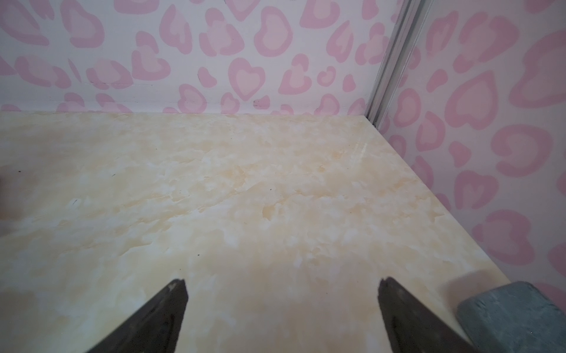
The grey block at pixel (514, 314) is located 19.1 centimetres from the end effector's fingertips.
